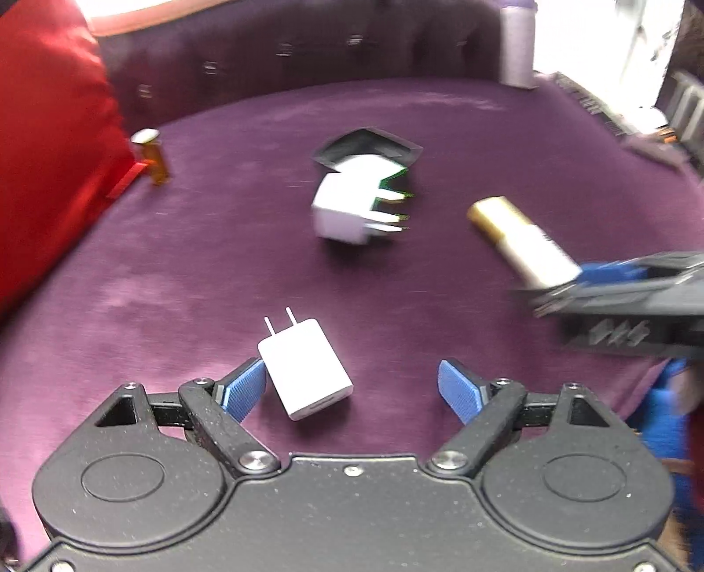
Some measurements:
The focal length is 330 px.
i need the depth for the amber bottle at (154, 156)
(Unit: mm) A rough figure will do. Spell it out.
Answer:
two hundred thirty-nine millimetres
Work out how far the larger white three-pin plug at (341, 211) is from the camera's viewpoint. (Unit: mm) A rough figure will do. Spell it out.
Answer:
one hundred ninety-one millimetres
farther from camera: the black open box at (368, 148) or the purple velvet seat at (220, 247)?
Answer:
the black open box
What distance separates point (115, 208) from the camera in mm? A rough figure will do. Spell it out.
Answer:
two hundred forty-three millimetres
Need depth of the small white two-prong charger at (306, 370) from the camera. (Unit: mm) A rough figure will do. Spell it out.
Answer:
one hundred thirty-three millimetres
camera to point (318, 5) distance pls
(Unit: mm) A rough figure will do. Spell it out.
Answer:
three hundred eleven millimetres
